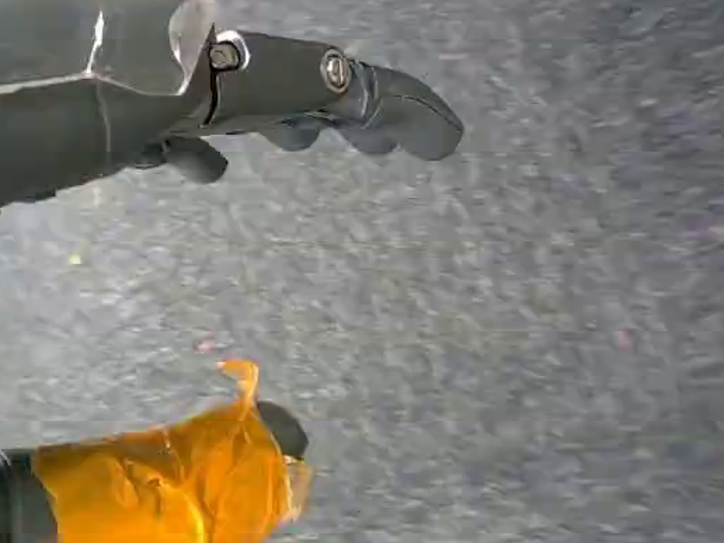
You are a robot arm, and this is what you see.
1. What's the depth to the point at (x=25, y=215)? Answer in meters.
Its depth is about 1.040 meters.
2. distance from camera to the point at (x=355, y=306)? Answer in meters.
The depth is 0.695 meters.
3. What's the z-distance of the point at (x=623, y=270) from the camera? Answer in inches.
Around 22.2 inches.
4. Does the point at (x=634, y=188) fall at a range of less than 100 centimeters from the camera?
Yes
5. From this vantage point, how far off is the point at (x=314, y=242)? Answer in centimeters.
Depth: 73.2 centimeters.
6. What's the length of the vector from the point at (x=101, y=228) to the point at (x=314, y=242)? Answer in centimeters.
Roughly 41.3 centimeters in a straight line.
